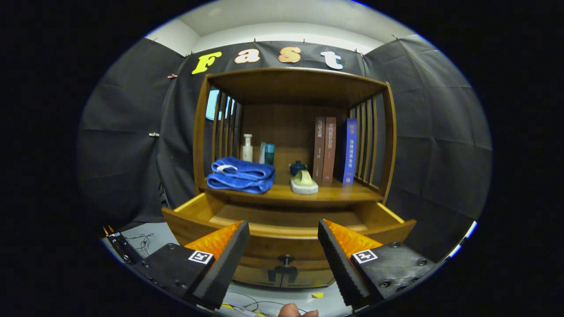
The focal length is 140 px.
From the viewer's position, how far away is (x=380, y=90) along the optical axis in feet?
1.047

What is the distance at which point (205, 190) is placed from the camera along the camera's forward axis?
1.156 feet

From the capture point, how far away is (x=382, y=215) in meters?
0.283

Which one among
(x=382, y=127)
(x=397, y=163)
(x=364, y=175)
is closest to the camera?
(x=364, y=175)

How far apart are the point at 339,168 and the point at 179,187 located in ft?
4.209

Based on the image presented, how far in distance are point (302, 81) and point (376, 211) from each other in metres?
0.474

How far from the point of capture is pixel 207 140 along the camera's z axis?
3.124 feet

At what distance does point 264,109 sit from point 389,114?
0.538 meters

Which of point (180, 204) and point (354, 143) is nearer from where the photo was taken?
point (354, 143)

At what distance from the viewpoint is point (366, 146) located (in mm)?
448

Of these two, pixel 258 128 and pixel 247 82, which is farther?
pixel 258 128

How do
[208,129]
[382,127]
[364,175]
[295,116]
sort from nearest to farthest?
[364,175] → [295,116] → [382,127] → [208,129]

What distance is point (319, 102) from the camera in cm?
56.9

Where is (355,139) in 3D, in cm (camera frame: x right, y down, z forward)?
(24.5, -10.0, 45.8)

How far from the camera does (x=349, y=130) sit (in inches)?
18.10

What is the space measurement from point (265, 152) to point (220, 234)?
46.6cm

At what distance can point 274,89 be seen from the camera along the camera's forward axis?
43.9 centimetres

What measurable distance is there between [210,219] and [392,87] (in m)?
1.381

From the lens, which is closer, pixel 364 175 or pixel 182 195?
pixel 364 175

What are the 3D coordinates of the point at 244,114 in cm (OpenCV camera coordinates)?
(-20.0, -28.2, 65.2)

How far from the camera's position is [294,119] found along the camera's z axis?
641 millimetres

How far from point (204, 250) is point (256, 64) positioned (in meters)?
1.342

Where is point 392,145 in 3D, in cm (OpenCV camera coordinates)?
(28.1, -5.5, 30.0)
